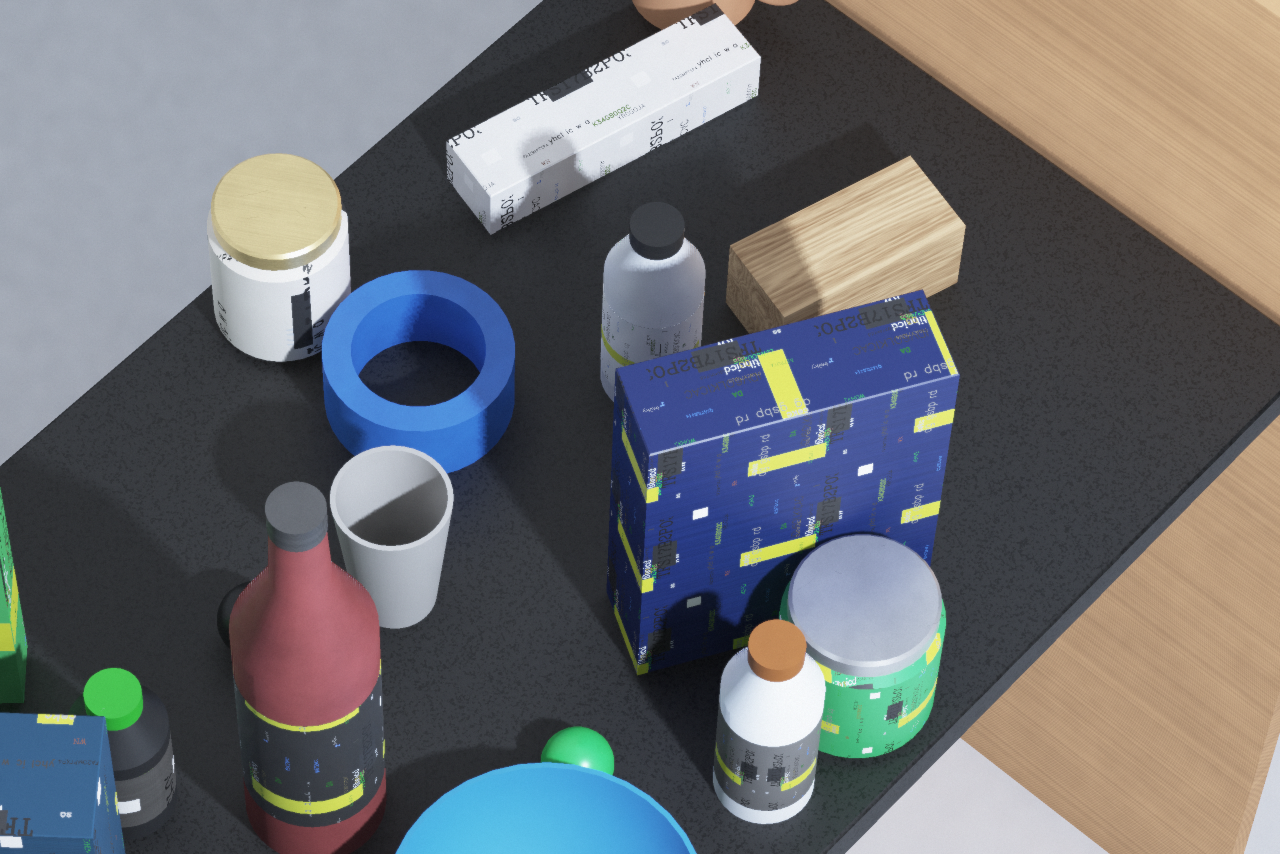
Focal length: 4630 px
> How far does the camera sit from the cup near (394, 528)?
8.4 feet.
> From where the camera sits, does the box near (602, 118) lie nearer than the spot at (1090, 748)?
Yes.
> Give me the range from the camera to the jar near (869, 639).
8.0 feet.
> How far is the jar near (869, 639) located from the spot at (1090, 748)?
3.0 feet.
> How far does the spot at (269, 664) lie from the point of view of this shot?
7.6 feet.
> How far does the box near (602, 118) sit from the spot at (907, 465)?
1.2 feet.
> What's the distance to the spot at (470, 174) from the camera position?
8.8 feet.
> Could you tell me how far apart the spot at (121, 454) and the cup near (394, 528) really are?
0.6 feet.
